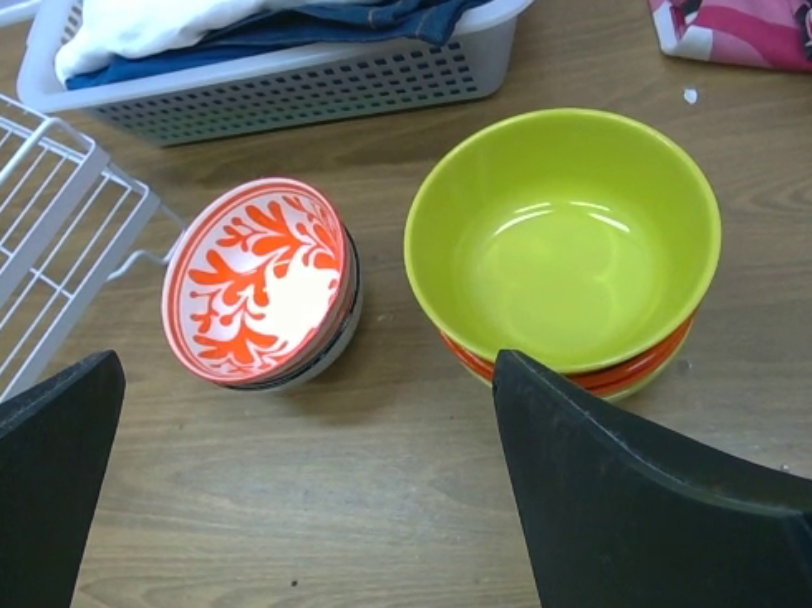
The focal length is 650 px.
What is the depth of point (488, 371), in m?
0.26
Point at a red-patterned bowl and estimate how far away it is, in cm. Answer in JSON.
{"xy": [257, 270], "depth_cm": 38.9}
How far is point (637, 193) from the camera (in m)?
0.26
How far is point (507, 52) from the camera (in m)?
0.38
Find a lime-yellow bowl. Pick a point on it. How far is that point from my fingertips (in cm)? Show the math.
Where the fingertips would meet: at (304, 368), depth ≈ 14.9 cm
Lime-yellow bowl: at (564, 229), depth ≈ 28.4 cm
Ahead = object depth - fingertip depth = 28.4 - 14.9 = 13.5 cm
Right of the fingertips ≈ 10.8 cm
Down from the fingertips ≈ -4.3 cm
Total distance = sqrt(ahead^2 + right^2 + down^2) = sqrt(13.5^2 + 10.8^2 + (-4.3)^2) = 17.8 cm
